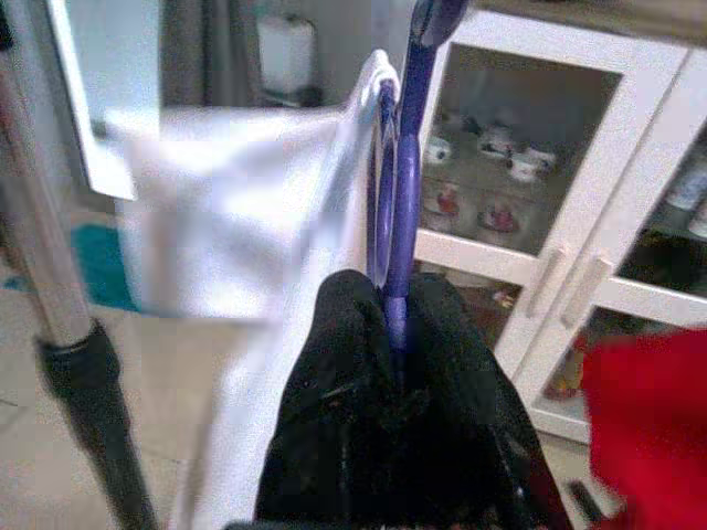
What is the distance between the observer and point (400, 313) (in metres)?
0.078

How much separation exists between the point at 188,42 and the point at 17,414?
2.602ft

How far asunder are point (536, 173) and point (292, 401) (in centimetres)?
75.2

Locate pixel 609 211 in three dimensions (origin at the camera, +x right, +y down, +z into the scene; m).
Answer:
(0.390, -0.075, 0.673)

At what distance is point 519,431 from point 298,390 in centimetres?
3.1

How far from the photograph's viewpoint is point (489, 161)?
2.474ft

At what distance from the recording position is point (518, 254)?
750mm

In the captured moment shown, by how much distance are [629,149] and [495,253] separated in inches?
9.59

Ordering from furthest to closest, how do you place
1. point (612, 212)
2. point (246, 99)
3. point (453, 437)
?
point (246, 99) → point (612, 212) → point (453, 437)

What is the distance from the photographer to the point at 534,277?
2.464 ft

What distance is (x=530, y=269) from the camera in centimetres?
74.7

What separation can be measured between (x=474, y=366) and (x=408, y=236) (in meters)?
0.027

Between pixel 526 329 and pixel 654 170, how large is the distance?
1.083ft

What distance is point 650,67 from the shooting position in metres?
0.562

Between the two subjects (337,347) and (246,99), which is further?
(246,99)

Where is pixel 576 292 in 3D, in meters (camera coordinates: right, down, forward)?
(0.375, 0.053, 0.743)

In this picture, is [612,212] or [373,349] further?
[612,212]

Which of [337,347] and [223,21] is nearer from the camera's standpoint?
[337,347]

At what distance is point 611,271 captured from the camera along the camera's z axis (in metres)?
0.721

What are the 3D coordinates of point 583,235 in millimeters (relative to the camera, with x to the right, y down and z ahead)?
(365, -40, 699)

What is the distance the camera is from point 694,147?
62.3cm

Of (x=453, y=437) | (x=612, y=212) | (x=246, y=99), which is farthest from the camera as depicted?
(x=246, y=99)

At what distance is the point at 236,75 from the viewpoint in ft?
2.814
